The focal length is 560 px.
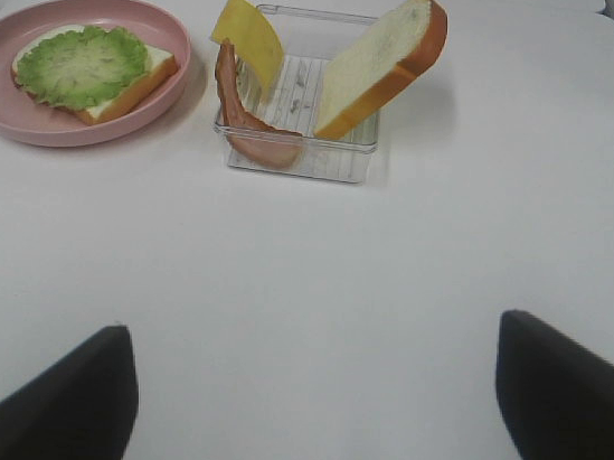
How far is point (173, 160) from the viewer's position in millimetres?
481

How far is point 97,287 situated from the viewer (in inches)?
15.81

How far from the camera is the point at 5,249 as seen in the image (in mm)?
419

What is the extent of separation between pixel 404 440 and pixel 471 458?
0.040m

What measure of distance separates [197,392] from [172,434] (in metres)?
0.028

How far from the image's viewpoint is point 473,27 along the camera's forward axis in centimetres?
62.6

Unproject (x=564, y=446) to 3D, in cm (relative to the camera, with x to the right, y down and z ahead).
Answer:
(4.3, 3.6, 9.6)

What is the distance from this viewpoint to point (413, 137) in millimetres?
512

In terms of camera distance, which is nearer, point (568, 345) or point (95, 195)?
point (568, 345)

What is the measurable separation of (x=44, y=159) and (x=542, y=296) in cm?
41.3

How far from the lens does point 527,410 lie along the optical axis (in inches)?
4.24

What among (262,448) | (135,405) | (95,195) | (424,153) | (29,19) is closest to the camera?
(135,405)

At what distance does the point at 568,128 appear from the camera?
20.75 inches

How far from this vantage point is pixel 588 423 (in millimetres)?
87

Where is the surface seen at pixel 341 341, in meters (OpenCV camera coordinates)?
(0.024, 0.076, 0.383)

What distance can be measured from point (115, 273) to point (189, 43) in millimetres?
246

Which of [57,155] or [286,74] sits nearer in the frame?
[57,155]

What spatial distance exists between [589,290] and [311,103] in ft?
0.944

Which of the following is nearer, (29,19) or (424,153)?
(424,153)

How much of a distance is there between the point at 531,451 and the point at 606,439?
0.027m

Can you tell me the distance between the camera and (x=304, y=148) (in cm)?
46.8

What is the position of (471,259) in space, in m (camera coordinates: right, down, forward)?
(0.126, 0.022, 0.430)

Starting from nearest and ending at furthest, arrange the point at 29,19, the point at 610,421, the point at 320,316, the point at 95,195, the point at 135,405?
the point at 610,421 < the point at 135,405 < the point at 320,316 < the point at 95,195 < the point at 29,19
